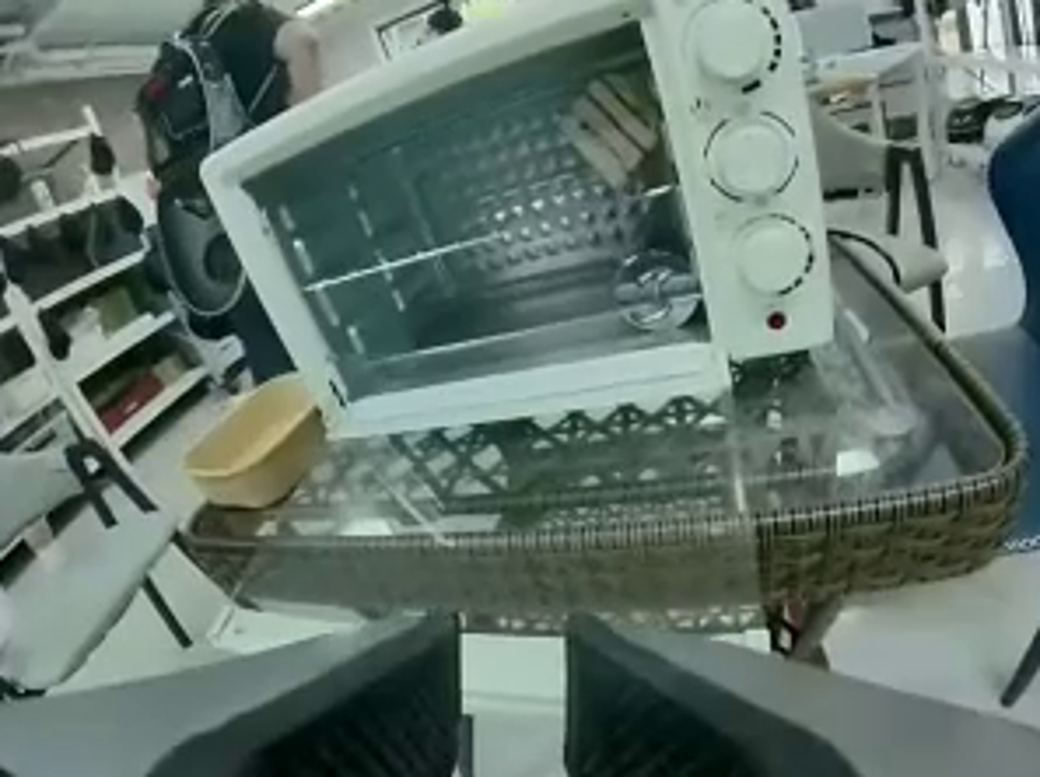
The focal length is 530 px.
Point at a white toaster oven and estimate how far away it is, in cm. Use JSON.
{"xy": [565, 208], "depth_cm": 57.2}
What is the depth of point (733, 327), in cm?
33.2
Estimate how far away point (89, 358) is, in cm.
244.4
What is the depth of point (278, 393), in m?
0.55
